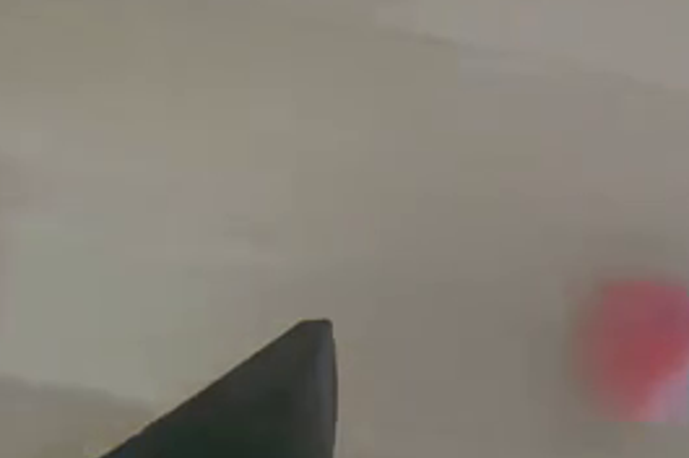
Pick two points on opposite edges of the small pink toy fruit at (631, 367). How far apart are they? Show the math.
Physical size ≈ 3.1 cm
Opposite edges: (620, 414), (653, 283)
Size in the image = sqrt((653 - 620)^2 + (414 - 283)^2) = 135 px
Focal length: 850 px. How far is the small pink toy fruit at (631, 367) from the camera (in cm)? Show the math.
Depth = focal length * physical size / size in the image = 850 * 3.1 / 135 = 19.5 cm
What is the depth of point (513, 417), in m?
0.191
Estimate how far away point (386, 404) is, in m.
0.191
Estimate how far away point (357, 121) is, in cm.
19.3
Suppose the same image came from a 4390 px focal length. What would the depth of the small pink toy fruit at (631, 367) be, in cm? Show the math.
Depth = focal length * physical size / size in the image = 4390 * 3.1 / 135 = 100.8 cm
